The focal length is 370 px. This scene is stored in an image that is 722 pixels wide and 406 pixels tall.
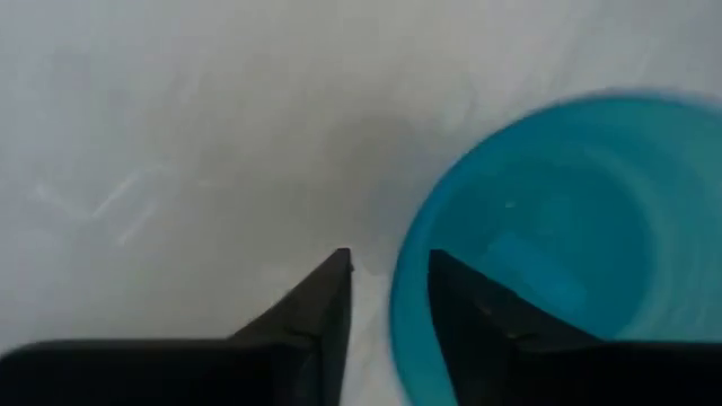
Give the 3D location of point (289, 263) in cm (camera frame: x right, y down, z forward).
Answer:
(-3.2, 2.4, 15.7)

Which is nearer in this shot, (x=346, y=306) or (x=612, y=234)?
(x=346, y=306)

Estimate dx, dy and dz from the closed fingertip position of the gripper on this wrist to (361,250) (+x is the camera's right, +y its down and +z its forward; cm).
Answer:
(-1.1, 0.0, 4.7)

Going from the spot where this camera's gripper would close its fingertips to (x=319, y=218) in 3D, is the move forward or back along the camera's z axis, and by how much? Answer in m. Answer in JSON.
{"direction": "forward", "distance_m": 0.044}

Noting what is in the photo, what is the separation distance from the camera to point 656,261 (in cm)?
15.4

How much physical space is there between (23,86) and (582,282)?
24.3cm

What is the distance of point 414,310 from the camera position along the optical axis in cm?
15.6

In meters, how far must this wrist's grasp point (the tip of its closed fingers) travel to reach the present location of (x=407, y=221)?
0.047

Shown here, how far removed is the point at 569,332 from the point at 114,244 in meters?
0.169

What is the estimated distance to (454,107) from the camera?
147 millimetres

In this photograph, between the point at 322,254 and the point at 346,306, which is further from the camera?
the point at 322,254

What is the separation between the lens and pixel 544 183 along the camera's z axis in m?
0.145

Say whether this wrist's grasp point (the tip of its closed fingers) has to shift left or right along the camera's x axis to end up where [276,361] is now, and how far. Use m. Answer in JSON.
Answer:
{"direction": "left", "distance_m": 0.019}

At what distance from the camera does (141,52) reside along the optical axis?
142mm

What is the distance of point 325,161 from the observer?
150 mm

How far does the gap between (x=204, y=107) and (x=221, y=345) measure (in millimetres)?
132

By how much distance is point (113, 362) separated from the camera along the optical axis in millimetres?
35

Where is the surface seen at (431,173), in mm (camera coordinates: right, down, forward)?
(28, -14, 151)

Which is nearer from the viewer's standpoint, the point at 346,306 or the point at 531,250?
the point at 346,306

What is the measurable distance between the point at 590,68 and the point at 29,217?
0.240 metres

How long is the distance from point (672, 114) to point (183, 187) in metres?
0.202

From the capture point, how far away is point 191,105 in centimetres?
14.6

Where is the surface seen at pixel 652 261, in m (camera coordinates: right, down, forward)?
(0.123, 0.023, 0.154)

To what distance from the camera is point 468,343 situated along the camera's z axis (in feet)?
0.253
